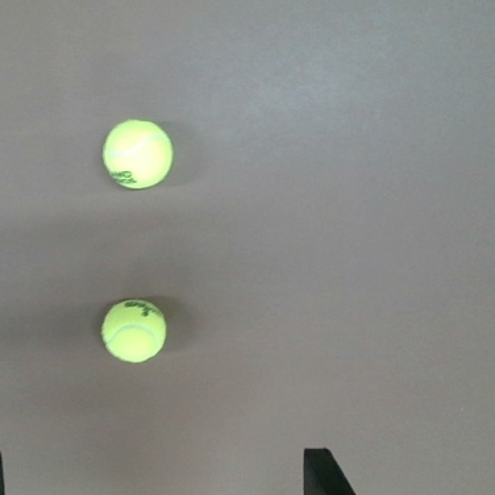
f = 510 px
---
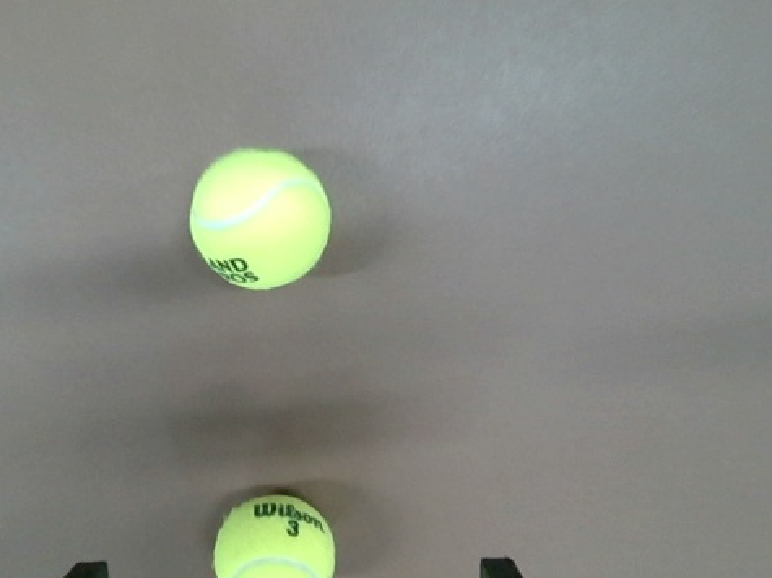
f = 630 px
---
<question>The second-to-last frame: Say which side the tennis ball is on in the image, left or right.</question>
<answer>left</answer>
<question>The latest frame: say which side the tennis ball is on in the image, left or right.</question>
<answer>left</answer>
